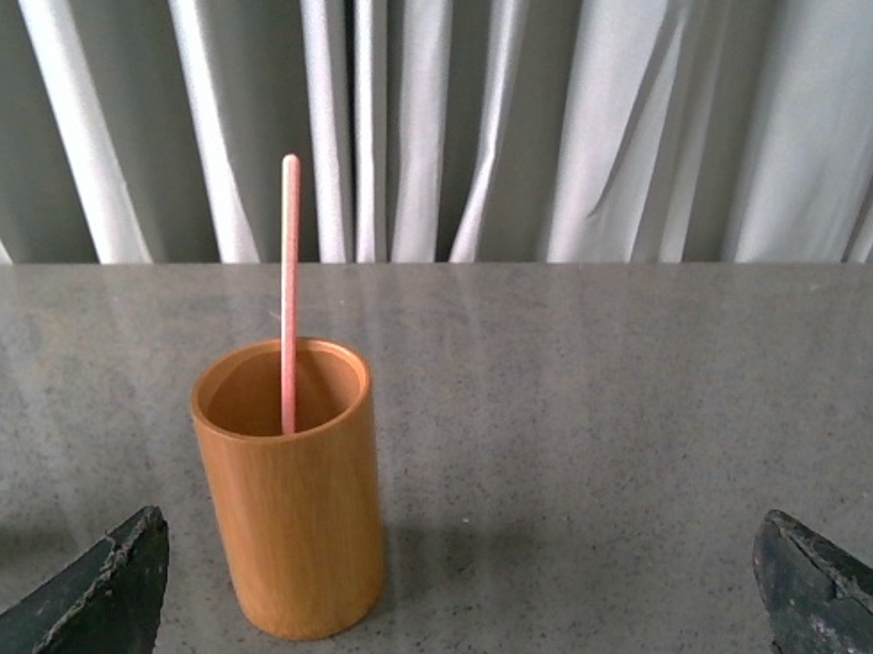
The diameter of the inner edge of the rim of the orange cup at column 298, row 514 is 7.7cm.
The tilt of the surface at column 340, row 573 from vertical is 0°.
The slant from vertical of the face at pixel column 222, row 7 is 0°.
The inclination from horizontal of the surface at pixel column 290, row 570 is 90°.
